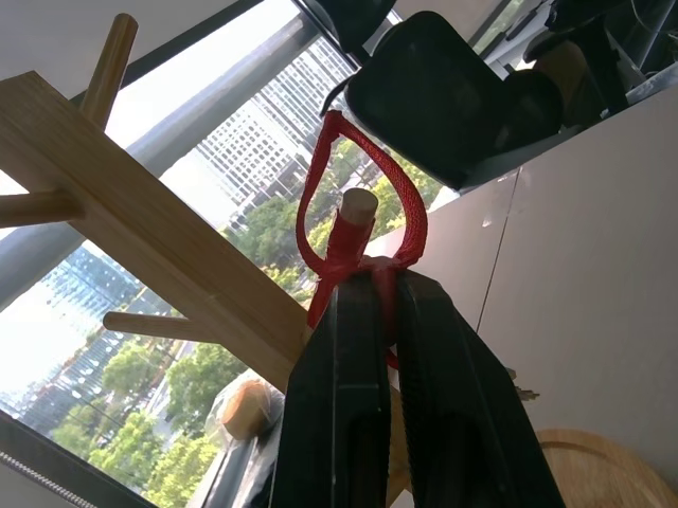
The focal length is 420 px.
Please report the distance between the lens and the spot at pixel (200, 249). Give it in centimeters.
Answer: 12.7 cm
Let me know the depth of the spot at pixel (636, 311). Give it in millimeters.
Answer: 268 mm
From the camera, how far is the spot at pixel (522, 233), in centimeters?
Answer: 43.6 cm
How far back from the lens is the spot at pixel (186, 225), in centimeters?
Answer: 12.8 cm
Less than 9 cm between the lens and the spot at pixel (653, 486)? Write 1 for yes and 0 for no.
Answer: 0
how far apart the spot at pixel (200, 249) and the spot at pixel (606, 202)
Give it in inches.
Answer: 14.8 in
